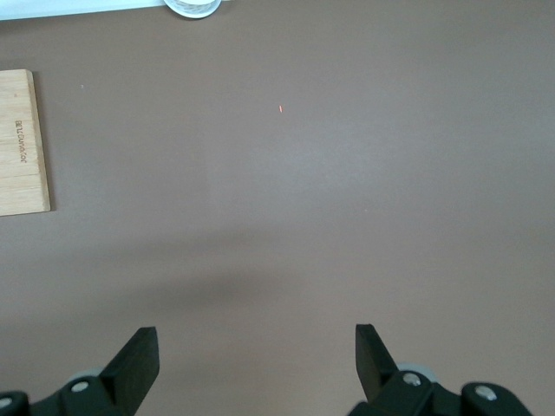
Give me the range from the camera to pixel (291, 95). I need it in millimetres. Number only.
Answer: 573
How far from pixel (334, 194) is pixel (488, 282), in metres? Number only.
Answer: 0.319
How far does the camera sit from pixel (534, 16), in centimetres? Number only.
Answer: 57.4
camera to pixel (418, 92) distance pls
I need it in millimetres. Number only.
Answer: 577
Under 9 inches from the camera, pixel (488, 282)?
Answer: No
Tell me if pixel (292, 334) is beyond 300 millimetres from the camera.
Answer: Yes
